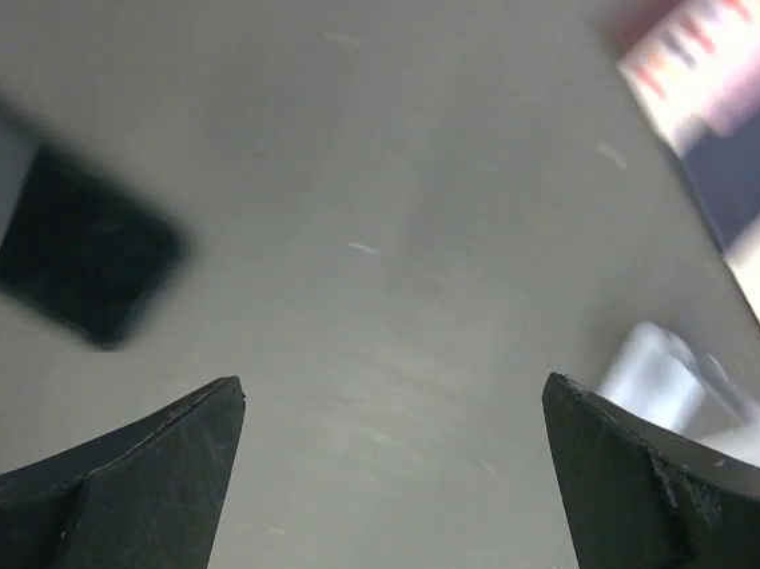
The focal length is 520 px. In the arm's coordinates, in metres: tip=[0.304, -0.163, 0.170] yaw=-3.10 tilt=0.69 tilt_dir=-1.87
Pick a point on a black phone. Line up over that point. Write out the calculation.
Black phone: pixel (47, 227)
Where the gripper would land: (323, 296)
Error right in the picture ~ -0.131 m
Error up in the picture ~ 0.042 m
Picture right, in the arm's axes = (cos(yaw), sin(yaw)) = (cos(-3.10), sin(-3.10)) = (-0.999, -0.042)
Picture up, in the arm's axes = (-sin(yaw), cos(yaw)) = (0.042, -0.999)
Move = error right * picture right + error up * picture up = -0.131 * (-0.999, -0.042) + 0.042 * (0.042, -0.999) = (0.133, -0.036) m
Goal = tip + move = (0.304, -0.163) + (0.133, -0.036) = (0.437, -0.199) m
Length of the move = sqrt(0.133**2 + (-0.036)**2) = 0.138 m
Lined up already (within 0.02 m)? 0.138 >= 0.02, so no
